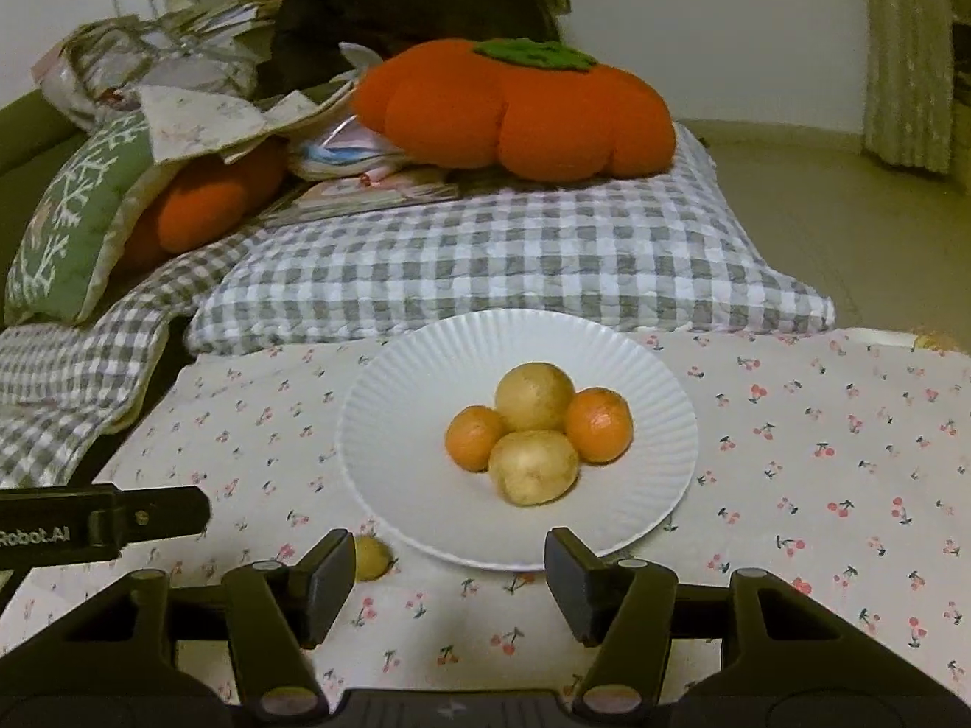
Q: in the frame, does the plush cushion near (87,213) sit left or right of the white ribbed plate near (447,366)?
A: left
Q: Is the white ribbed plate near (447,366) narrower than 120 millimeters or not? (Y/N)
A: N
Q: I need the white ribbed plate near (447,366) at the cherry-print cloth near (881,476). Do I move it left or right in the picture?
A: right
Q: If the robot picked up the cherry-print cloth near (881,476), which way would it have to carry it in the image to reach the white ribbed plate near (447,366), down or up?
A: up
